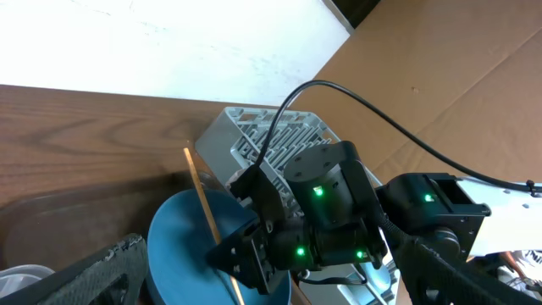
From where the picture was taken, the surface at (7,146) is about 0.316m away.
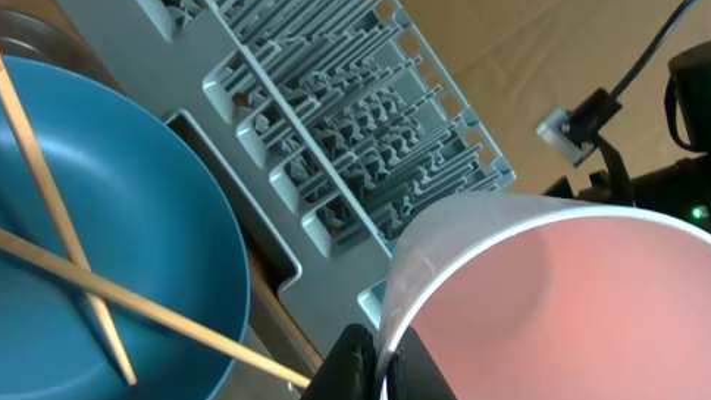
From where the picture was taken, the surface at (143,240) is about 0.300m away.
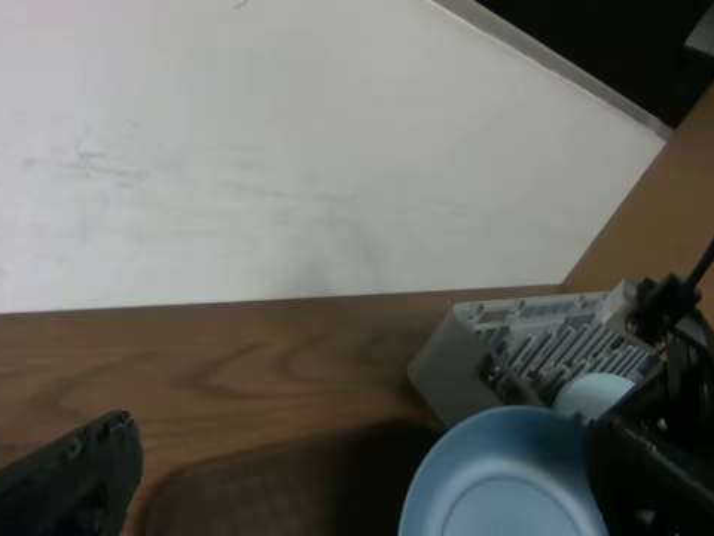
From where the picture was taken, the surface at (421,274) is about 0.742m away.
